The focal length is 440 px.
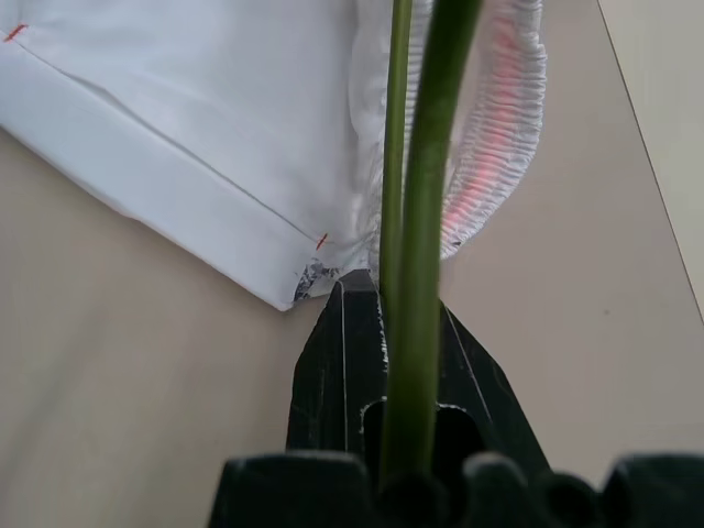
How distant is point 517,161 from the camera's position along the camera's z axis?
0.133 metres

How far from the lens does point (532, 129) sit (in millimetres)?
129

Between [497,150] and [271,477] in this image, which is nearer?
[271,477]

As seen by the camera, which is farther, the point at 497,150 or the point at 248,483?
the point at 497,150

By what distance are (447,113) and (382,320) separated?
0.117ft

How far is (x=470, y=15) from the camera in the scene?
0.071 m

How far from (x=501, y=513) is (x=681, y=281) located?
0.952 ft

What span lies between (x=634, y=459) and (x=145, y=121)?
0.175m

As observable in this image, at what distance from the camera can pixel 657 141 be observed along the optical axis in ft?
0.918

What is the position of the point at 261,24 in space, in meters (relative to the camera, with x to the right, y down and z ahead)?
(-0.040, -0.105, 0.189)

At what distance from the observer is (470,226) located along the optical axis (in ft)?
0.454

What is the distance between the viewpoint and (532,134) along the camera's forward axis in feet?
0.426

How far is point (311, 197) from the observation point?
0.499 ft

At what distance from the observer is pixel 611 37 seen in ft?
0.914

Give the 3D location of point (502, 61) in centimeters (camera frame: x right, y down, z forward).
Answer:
(4.3, -5.8, 12.4)

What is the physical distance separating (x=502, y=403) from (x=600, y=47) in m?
0.296

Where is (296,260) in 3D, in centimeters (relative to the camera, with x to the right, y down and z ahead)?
(-1.9, -0.1, 14.8)

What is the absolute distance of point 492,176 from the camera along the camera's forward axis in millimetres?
135
